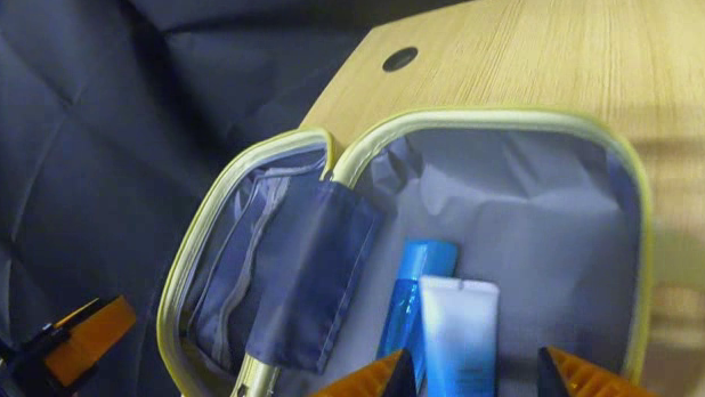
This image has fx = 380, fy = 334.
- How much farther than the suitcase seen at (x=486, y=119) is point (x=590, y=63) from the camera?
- approx. 4.3 cm
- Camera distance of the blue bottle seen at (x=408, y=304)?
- approx. 21.6 cm
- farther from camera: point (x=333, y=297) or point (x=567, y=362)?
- point (x=333, y=297)
